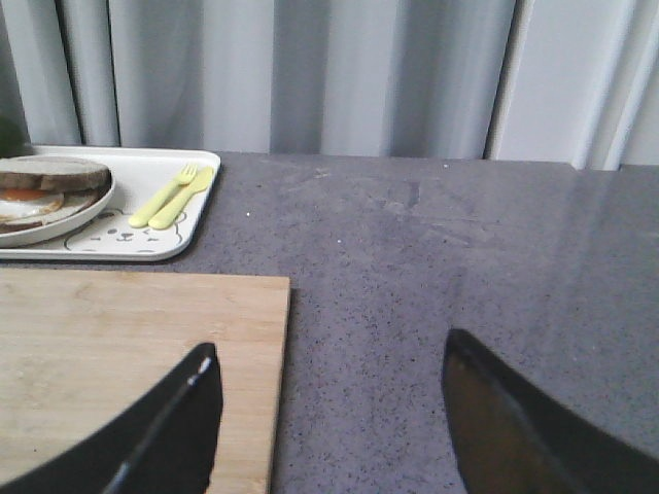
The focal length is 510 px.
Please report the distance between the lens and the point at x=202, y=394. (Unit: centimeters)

About 9.5 cm from the camera.

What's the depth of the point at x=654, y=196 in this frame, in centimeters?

67.0 cm or so.

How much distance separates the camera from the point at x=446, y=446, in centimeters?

Roughly 33.2 cm.

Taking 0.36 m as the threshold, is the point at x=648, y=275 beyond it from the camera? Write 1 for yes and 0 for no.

1

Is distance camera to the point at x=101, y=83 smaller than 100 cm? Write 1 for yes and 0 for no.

1

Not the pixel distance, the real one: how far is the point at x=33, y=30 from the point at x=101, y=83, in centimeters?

approx 9.9 cm

